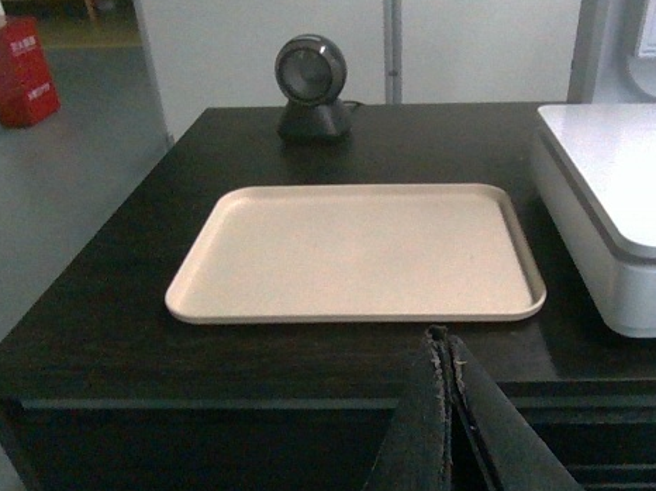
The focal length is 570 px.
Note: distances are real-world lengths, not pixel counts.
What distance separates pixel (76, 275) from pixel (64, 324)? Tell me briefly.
~7.3 centimeters
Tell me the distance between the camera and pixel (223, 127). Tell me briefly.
Approximately 83.1 centimeters.
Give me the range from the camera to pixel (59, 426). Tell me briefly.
Approximately 43.6 centimeters.
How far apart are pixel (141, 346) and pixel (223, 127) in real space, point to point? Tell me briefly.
roughly 46.3 centimeters
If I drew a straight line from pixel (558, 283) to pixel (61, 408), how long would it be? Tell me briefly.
About 39.1 centimeters apart.
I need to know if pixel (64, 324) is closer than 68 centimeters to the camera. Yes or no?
yes
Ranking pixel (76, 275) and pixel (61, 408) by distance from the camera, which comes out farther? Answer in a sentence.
The more distant is pixel (76, 275).
